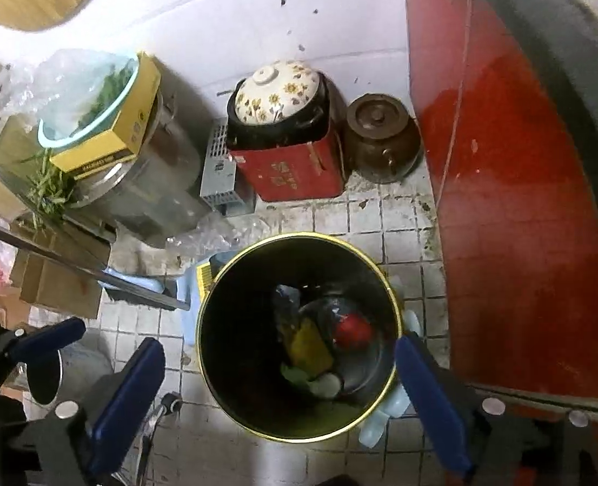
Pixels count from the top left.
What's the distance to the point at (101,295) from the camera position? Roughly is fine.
1.10 meters
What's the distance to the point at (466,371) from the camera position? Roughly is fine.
0.49 meters
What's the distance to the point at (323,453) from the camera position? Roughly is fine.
0.72 meters
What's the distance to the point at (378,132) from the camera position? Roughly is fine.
0.78 meters
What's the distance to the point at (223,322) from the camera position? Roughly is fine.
0.43 meters
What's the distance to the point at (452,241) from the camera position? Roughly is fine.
0.60 meters
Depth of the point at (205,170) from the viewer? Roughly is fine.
0.95 meters
